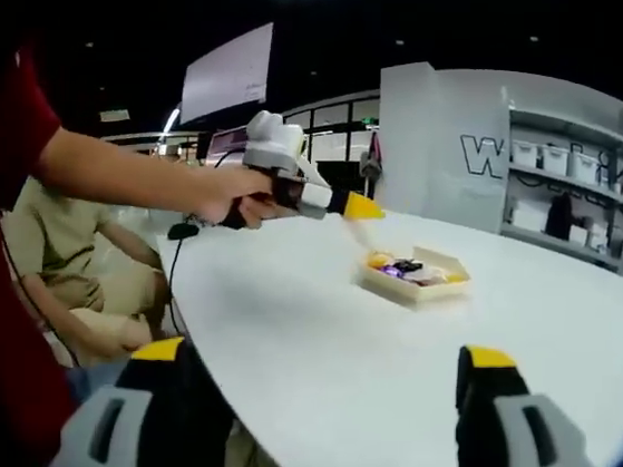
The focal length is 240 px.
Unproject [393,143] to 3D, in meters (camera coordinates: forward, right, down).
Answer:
(2.522, 0.972, -1.085)

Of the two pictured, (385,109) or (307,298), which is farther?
(385,109)

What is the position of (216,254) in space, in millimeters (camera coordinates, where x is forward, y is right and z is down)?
(486, -210, 46)

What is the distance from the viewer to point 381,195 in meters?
2.748

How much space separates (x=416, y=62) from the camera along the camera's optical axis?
2089 mm

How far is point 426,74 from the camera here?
204.7cm

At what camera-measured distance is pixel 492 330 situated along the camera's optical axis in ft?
0.756

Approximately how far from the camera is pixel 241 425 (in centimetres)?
13.2

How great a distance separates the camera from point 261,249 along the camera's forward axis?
0.538 metres

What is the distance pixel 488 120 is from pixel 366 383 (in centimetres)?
289.6

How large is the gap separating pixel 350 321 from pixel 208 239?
0.462 m

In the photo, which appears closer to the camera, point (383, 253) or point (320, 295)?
point (320, 295)

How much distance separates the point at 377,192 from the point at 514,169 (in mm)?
1671

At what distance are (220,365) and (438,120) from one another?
2.924 meters

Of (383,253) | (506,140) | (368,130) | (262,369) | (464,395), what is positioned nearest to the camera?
(464,395)

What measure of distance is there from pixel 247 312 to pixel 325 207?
16.7 cm

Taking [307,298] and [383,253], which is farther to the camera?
[383,253]

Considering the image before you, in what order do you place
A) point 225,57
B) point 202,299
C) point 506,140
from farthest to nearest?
point 506,140 > point 225,57 > point 202,299

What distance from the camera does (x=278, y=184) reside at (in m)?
0.257

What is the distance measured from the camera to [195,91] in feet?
2.681

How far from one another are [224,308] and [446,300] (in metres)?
0.336

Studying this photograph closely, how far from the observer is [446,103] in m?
2.140

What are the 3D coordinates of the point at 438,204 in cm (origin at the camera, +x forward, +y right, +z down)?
(117.4, 71.3, -16.7)
